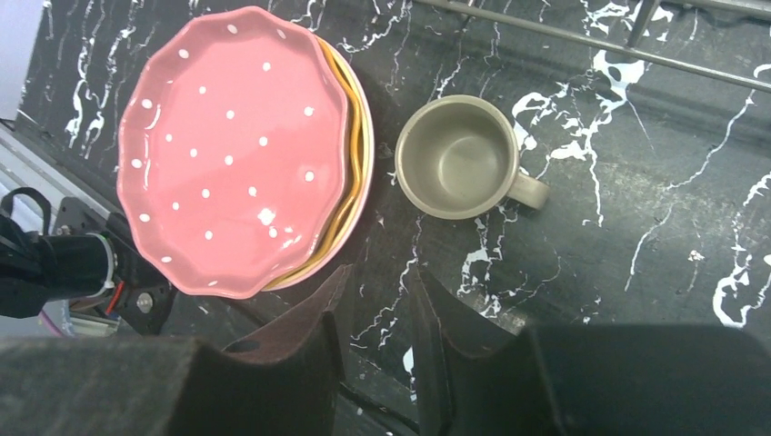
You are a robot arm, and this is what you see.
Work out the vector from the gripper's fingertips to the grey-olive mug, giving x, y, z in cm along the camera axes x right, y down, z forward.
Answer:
(5.4, -4.8, 10.5)
